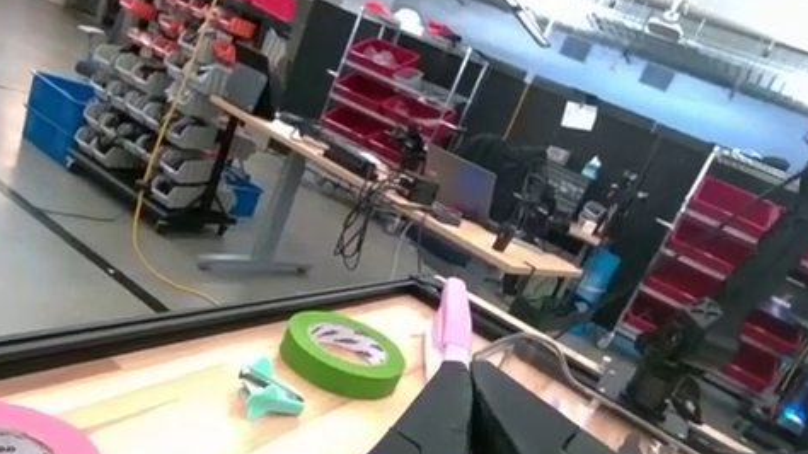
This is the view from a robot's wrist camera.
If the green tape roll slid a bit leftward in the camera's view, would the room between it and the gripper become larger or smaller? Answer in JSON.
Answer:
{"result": "larger"}
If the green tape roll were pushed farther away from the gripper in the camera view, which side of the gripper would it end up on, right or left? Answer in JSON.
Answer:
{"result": "left"}
